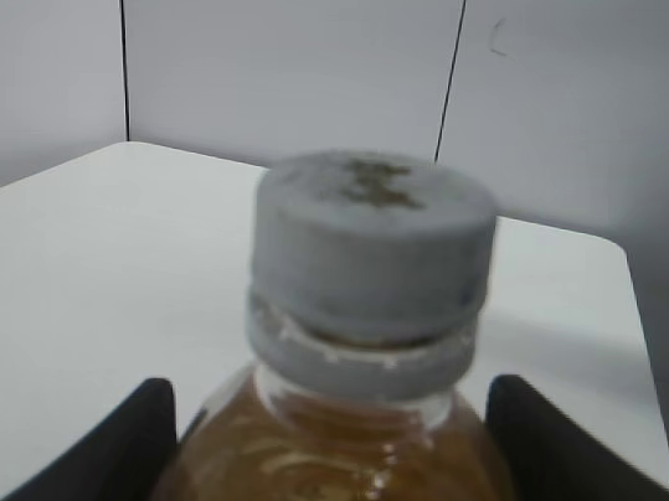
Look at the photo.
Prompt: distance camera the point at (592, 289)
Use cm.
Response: around 51.3 cm

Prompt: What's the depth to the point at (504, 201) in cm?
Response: around 64.3 cm

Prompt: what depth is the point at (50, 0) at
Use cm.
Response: around 60.6 cm

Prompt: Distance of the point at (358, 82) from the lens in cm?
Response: around 63.8 cm

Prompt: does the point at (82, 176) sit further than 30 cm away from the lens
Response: yes

